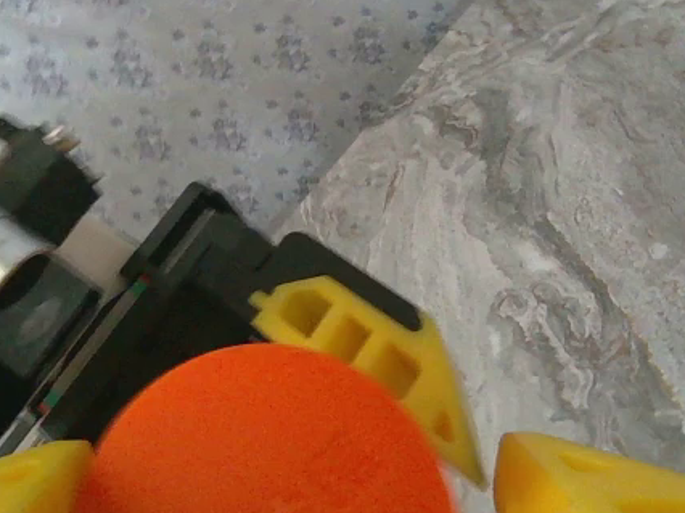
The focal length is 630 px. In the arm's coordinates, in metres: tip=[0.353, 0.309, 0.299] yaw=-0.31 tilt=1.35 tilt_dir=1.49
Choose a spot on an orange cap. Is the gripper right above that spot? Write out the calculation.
Orange cap: pixel (264, 481)
Spot straight below the gripper: (297, 466)
Gap right in the picture ≈ 0.007 m, after correcting for the viewing angle (in raw pixels, the point is left of the landing spot)
Gap up in the picture ≈ -0.008 m
Picture right, in the arm's axes = (cos(yaw), sin(yaw)) = (cos(-0.31), sin(-0.31)) = (0.952, -0.305)
Picture up, in the arm's axes = (-sin(yaw), cos(yaw)) = (0.305, 0.952)
Move = gap right × picture right + gap up × picture up = 0.007 × (0.952, -0.305) + (-0.008) × (0.305, 0.952) = (0.004, -0.010) m
Target = tip + move = (0.353, 0.309) + (0.004, -0.010) = (0.357, 0.299) m
Length of the move = √(0.004² + (-0.010)²) = 0.011 m
Lined up (within 0.02 m)? 0.011 < 0.02, so yes
